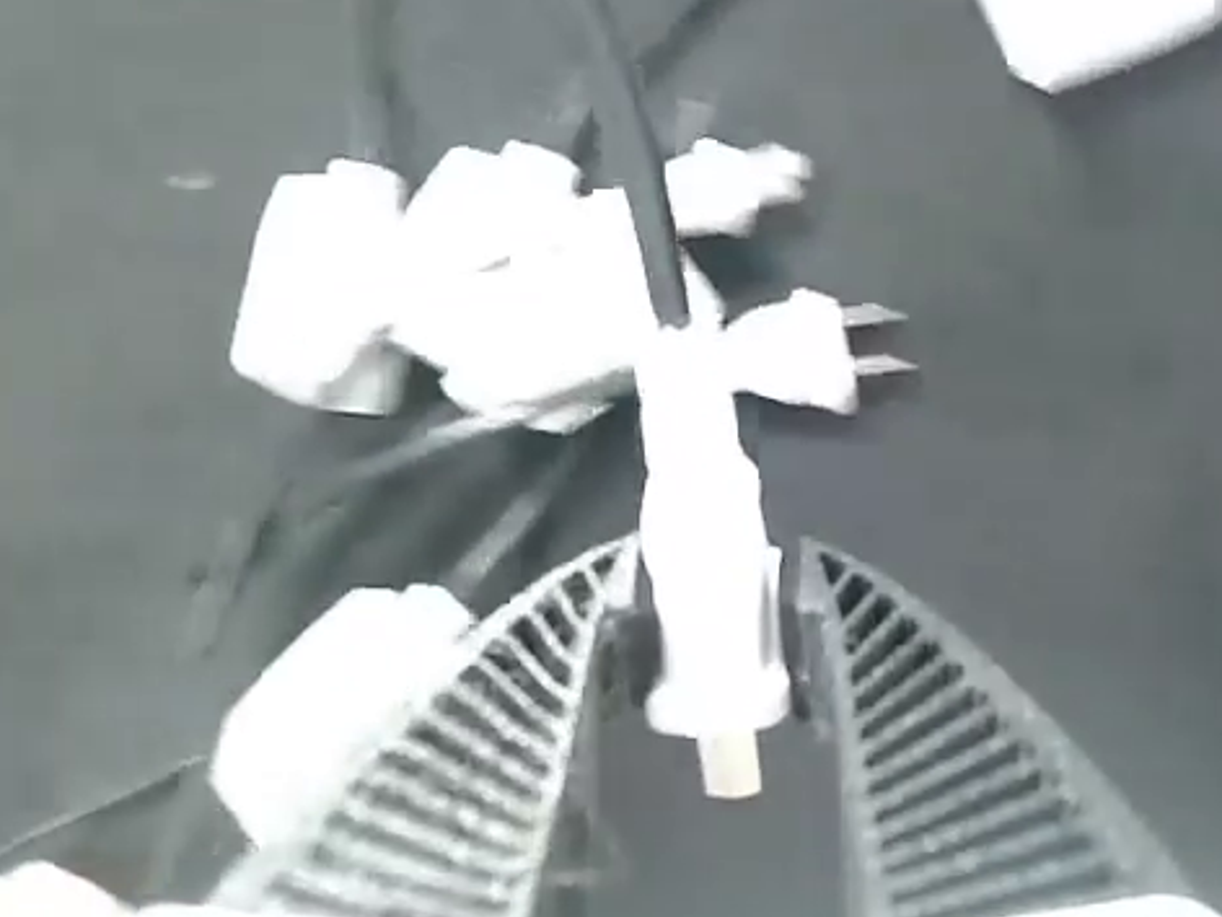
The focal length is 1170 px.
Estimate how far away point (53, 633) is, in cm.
27.4
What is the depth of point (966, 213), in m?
0.265
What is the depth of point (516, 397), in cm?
24.6
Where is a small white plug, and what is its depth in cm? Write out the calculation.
Pixel: (376, 651)
Endpoints: (226, 807), (440, 589)
Apparent size = sqrt((440 - 226)**2 + (807 - 589)**2) = 305 px
True size ~ 6.1 cm
Distance from the camera = focal length * true size / apparent size = 1170 * 6.1 / 305 = 23.4 cm
